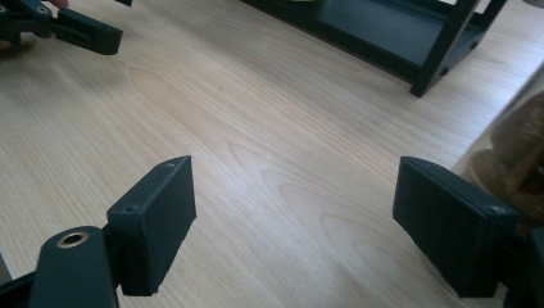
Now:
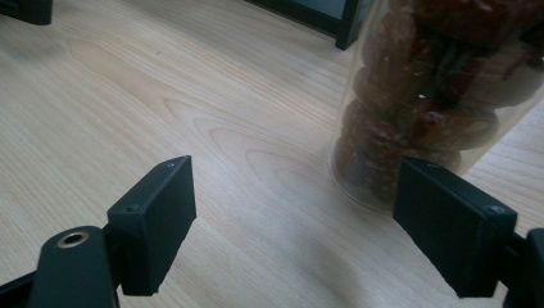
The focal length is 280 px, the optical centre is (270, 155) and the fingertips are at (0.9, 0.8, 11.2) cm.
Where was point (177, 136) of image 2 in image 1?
[244, 190]
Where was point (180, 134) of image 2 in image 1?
[247, 187]
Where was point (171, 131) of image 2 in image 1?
[237, 183]
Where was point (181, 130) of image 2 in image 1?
[248, 182]
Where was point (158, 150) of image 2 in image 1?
[223, 206]
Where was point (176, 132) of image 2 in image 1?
[242, 185]
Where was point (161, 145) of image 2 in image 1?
[227, 200]
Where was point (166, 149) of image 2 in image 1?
[231, 205]
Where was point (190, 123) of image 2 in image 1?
[258, 175]
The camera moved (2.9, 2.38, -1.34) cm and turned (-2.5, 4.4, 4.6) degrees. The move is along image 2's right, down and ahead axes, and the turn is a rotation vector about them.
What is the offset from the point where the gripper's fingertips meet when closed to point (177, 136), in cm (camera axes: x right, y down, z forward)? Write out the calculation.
In image 1: (244, 190)
Lens distortion: small
With the camera's turn undone = (244, 190) rotated by (2.5, -4.4, -4.6) degrees = (225, 181)
Shift in x = 225 − 177 = 48 px
Pixels from centre = 225 − 270 = -45 px
Depth = (focal length × move right − pixels from centre × move ahead) / shift = (280 × 2.9 − (-45) × (-1.34)) / 48 = (812 − 60.3) / 48 = 751.7 / 48 = 15.7 cm
Right of the camera = (x − centre x) × depth / focal length = (177 − 270) × 15.7 / 280 = -5.2 cm
Down from the camera = (y − centre y) × depth / focal length = (136 − 155) × 15.7 / 280 = -1.1 cm
Offset = (right, down, depth) − fingertips = (-5.2, -1.1, 15.7) − (0.9, 0.8, 11.2) = (-6.1, -1.9, 4.5) cm
Is that point where the fingertips would close? no
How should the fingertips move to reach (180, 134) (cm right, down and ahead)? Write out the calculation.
In image 1: (247, 187)
Lens distortion: small
With the camera's turn undone = (247, 187) rotated by (2.5, -4.4, -4.6) degrees = (228, 178)
Shift in x = 228 − 180 = 48 px
Pixels from centre = 228 − 270 = -42 px
Depth = (focal length × move right − pixels from centre × move ahead) / shift = (280 × 2.9 − (-42) × (-1.34)) / 48 = (812 − 56.28) / 48 = 755.72 / 48 = 15.7 cm
Right of the camera = (x − centre x) × depth / focal length = (180 − 270) × 15.7 / 280 = -5.0 cm
Down from the camera = (y − centre y) × depth / focal length = (134 − 155) × 15.7 / 280 = -1.2 cm
Offset = (right, down, depth) − fingertips = (-5.0, -1.2, 15.7) − (0.9, 0.8, 11.2) = (-5.9, -2.0, 4.5) cm
Is that point where the fingertips would close? no
